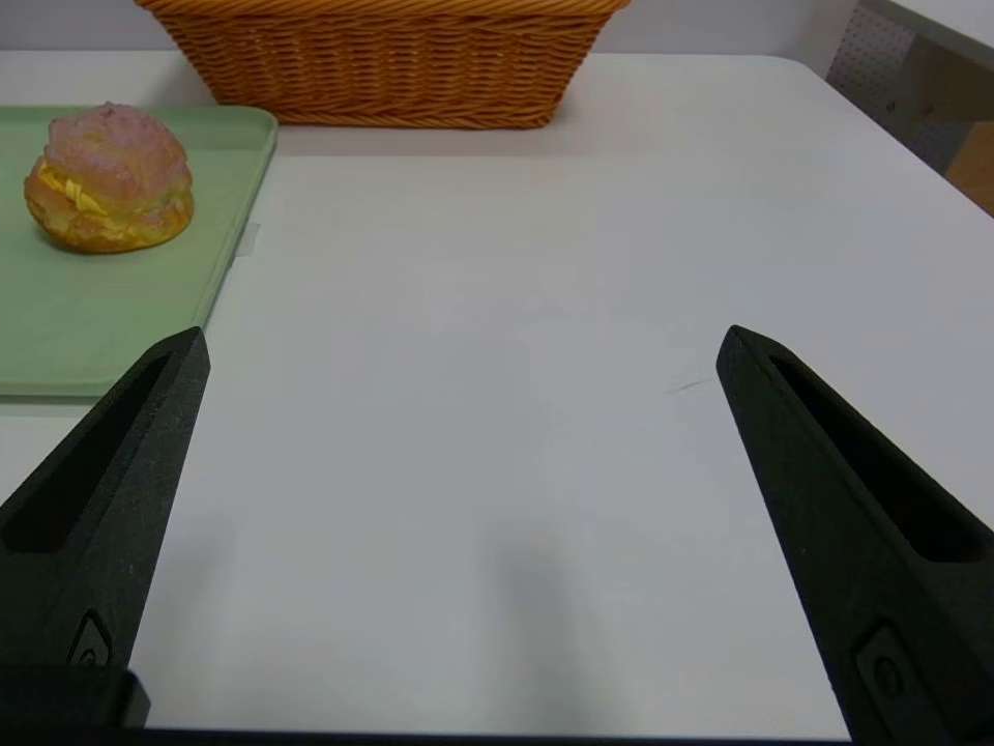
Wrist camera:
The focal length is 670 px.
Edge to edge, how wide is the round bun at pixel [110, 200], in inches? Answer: 3.1in
